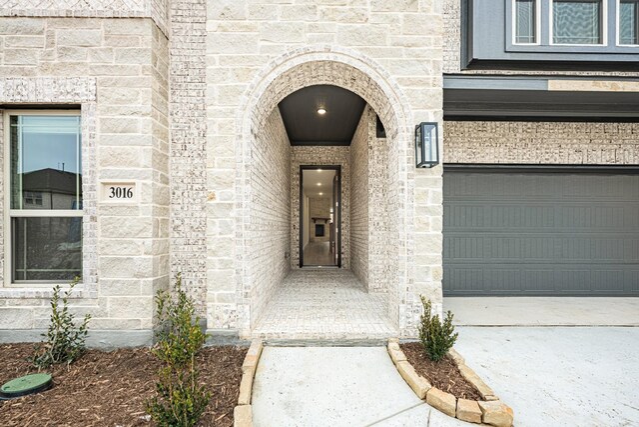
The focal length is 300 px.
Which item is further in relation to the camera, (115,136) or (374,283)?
(374,283)

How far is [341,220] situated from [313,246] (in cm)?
826

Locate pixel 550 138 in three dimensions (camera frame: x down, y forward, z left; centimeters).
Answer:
(-120, 479, -372)

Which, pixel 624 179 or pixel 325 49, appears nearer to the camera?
pixel 325 49

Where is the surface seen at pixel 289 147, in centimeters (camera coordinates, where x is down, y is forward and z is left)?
(-154, 695, 71)

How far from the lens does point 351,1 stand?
3.20m

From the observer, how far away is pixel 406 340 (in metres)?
3.16

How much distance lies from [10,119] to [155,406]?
3.35 meters

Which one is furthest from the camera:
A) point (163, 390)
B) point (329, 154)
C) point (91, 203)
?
point (329, 154)

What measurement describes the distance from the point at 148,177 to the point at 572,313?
5669 millimetres

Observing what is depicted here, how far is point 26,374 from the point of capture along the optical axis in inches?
102

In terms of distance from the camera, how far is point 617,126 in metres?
4.78

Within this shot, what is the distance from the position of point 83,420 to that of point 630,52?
6542 millimetres

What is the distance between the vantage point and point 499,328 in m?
3.64

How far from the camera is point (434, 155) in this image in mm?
3021

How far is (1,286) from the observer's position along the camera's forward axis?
3061mm

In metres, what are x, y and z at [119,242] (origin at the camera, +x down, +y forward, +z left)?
(0.30, 3.04, 2.04)

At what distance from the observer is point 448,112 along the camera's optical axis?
431 cm

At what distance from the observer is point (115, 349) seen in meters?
3.01

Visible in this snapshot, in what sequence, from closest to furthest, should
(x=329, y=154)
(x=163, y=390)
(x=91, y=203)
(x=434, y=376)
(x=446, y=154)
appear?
1. (x=163, y=390)
2. (x=434, y=376)
3. (x=91, y=203)
4. (x=446, y=154)
5. (x=329, y=154)

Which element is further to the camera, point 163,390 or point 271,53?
point 271,53

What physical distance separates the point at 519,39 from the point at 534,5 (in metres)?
0.43

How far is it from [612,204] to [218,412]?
6537 mm
